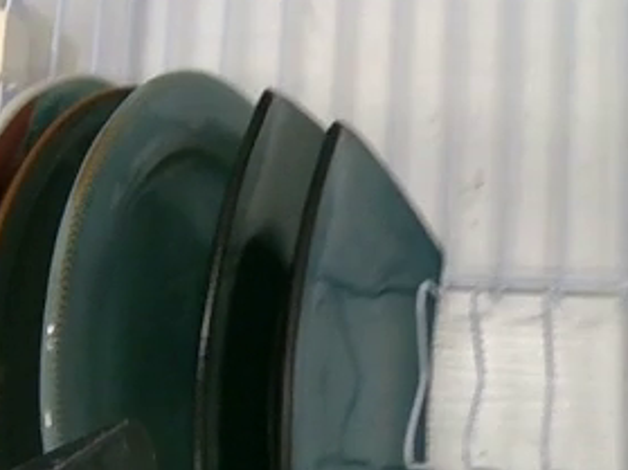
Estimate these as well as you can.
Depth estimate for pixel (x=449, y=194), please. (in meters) 0.476 m.
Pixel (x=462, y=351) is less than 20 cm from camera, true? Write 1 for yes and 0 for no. 0
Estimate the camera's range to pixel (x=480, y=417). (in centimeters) 44.7 cm.
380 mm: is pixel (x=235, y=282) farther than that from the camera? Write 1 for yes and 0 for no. 0
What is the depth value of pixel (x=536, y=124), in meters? 0.480 m.
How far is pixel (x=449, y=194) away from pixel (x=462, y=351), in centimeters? 8.6 cm.
